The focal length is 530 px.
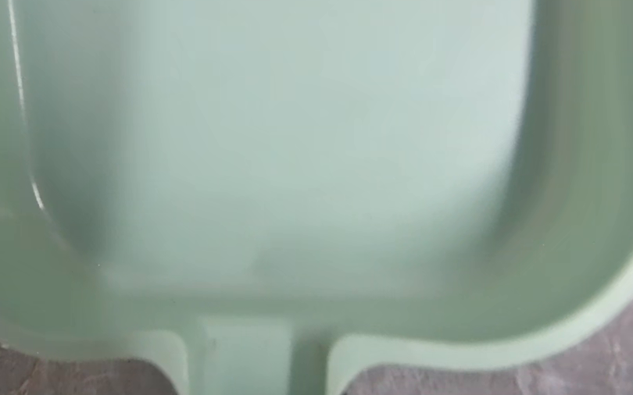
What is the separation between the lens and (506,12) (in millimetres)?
114

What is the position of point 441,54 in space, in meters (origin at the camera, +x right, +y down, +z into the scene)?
(0.027, -0.030, 0.116)

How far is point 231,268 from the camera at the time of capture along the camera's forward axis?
0.124 m

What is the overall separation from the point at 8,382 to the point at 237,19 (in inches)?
4.27

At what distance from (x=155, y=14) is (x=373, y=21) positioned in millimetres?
51

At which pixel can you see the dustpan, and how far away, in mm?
[291,16], 115 mm

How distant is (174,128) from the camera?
120mm

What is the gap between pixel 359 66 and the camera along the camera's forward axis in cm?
11.7

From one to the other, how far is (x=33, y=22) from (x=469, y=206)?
110mm

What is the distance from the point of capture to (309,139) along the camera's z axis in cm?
12.0

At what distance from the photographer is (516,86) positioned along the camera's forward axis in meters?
0.116

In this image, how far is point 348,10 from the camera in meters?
0.115

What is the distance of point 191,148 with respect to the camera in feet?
0.397

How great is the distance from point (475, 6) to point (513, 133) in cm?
2.7

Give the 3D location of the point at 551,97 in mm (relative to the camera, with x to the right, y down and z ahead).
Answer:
(49, -20, 115)
